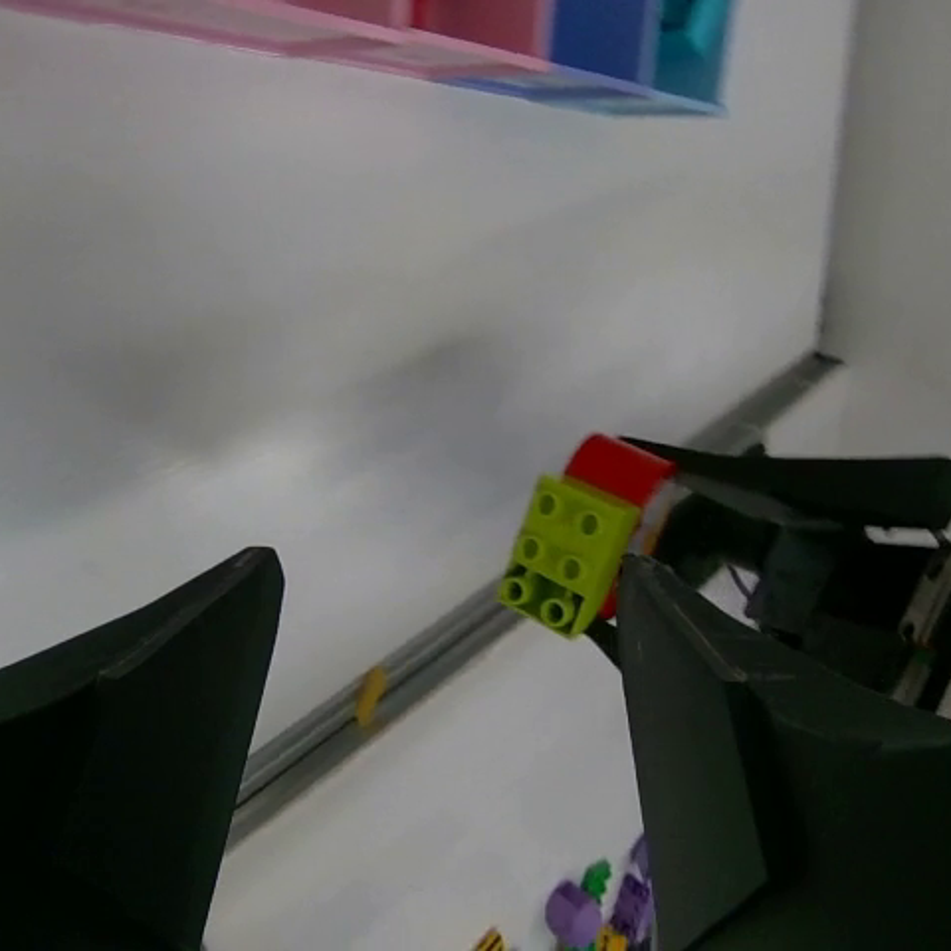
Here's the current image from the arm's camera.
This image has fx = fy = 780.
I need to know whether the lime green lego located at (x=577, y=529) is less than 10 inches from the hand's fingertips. Yes.
